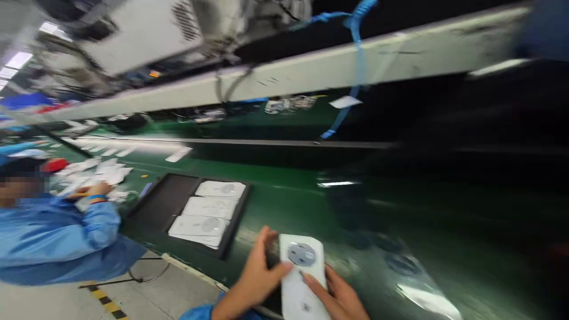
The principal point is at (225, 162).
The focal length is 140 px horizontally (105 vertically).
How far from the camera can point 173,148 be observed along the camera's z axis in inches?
37.84

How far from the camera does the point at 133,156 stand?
1.015 m

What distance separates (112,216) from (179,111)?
1071 mm

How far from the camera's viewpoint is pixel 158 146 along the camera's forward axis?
1.033m

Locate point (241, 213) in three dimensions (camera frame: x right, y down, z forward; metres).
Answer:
(0.051, 0.214, 0.447)

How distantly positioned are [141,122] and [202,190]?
4.662 feet

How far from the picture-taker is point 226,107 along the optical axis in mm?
1112

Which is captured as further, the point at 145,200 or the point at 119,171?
the point at 119,171

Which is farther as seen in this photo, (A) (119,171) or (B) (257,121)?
(B) (257,121)

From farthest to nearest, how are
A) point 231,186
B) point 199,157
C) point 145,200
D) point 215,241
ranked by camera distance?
point 199,157 → point 145,200 → point 231,186 → point 215,241

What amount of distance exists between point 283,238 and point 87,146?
196.6cm

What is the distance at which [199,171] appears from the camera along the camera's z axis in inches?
26.10

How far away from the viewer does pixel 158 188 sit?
0.646m

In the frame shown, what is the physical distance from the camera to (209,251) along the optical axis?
38.8 cm

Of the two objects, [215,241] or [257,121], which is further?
[257,121]

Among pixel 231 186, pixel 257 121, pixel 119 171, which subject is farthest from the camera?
pixel 257 121

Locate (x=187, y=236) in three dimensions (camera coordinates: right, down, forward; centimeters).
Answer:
(-11.4, 29.6, 42.6)

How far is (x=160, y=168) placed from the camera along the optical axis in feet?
2.577

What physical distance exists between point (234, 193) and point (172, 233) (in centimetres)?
25.3

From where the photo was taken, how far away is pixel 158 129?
142.6 cm

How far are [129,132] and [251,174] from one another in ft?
5.508

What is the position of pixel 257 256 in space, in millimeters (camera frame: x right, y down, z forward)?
(68, 262, 298)

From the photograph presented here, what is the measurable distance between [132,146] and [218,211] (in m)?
1.085
